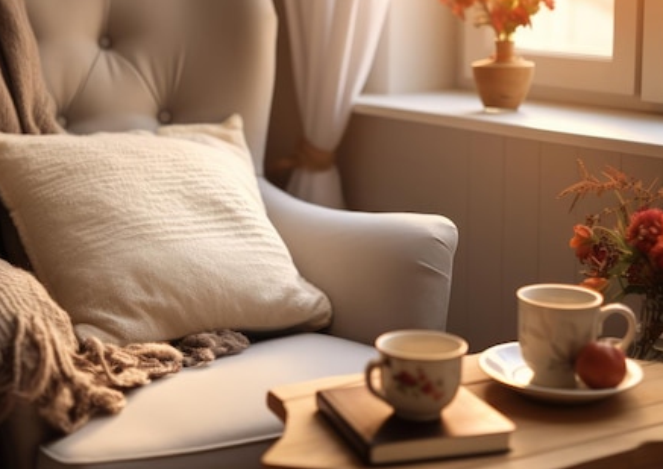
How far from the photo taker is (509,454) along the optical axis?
50.3 inches

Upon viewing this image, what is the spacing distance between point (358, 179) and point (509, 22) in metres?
0.49

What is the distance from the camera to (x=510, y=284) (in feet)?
7.17

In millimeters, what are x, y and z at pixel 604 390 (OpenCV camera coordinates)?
(291, 166, 1376)

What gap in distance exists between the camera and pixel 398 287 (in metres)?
1.87

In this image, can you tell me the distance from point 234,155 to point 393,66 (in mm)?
507

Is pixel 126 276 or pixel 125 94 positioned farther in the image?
pixel 125 94

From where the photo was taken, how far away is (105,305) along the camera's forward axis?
1776 millimetres

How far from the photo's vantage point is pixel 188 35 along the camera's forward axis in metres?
2.28

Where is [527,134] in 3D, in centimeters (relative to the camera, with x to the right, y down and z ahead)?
(32, -16, 210)

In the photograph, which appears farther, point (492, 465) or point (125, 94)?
point (125, 94)

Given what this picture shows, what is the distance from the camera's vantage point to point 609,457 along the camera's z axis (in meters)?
1.28

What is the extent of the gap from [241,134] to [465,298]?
0.49 metres

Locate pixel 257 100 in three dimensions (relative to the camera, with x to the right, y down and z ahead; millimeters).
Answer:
(-134, -241, 2298)

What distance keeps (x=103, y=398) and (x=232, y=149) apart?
0.66 meters

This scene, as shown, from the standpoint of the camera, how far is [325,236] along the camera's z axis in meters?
2.01

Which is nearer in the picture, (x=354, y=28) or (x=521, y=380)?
(x=521, y=380)

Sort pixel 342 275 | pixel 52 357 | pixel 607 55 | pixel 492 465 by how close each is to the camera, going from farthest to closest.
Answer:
pixel 607 55 → pixel 342 275 → pixel 52 357 → pixel 492 465

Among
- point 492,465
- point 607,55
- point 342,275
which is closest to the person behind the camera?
point 492,465

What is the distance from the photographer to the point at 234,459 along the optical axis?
159cm

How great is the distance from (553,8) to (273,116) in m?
0.76

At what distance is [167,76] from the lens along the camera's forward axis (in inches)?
89.6

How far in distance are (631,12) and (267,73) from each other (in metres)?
0.65
